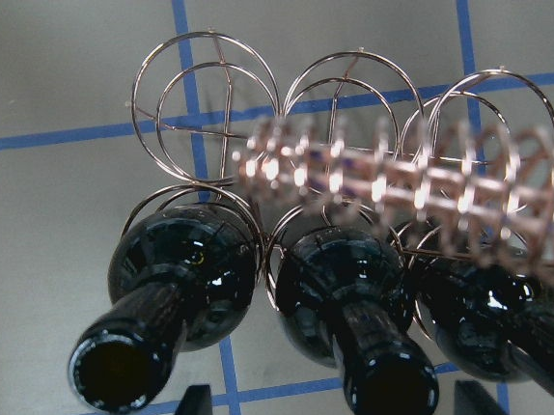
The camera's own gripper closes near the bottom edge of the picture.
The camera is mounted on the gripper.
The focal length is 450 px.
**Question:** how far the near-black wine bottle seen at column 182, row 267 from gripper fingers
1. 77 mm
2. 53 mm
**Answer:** 1.

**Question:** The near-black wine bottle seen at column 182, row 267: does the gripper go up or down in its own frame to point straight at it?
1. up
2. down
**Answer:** 1.

